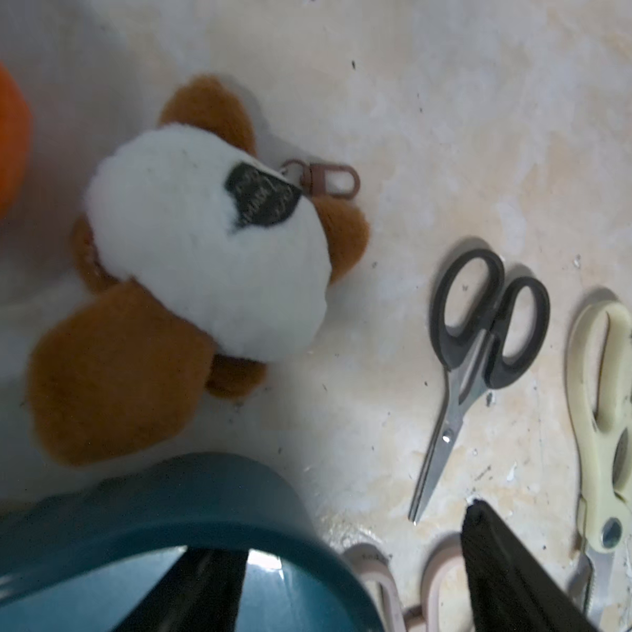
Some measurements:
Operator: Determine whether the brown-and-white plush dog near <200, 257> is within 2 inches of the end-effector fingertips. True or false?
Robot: false
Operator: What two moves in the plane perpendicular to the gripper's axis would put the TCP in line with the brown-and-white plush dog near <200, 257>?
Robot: left: 1.7 inches, up: 2.4 inches
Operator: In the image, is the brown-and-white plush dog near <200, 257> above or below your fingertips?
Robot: above
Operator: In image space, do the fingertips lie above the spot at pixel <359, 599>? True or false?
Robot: true
